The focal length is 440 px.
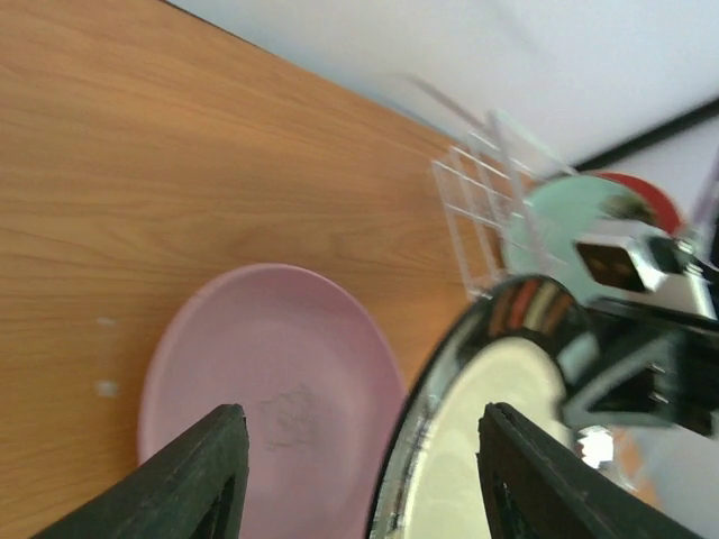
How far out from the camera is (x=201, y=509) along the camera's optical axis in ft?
0.240

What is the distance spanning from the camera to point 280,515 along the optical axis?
259 mm

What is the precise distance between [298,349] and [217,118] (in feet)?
0.615

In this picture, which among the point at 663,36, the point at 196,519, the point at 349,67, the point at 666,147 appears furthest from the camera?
the point at 666,147

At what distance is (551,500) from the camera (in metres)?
0.062

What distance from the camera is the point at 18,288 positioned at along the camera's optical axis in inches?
8.12

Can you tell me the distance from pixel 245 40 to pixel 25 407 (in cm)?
36.8

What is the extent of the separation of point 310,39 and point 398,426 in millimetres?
415

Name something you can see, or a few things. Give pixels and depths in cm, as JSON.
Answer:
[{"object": "pink plate", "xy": [281, 383], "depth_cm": 28.9}, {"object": "dark plate", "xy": [412, 432], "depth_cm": 16.1}]

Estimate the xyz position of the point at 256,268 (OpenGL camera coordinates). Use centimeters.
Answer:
(-6.3, 0.1, -27.8)

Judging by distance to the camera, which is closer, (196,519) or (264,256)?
(196,519)

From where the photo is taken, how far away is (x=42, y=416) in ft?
0.642

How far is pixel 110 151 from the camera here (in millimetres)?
265

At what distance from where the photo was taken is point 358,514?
302 mm

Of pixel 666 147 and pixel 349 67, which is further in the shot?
pixel 666 147

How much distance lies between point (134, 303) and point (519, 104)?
61.5 centimetres

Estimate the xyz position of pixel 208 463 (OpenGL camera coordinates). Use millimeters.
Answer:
(-25, -32, -73)

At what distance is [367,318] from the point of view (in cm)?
33.9
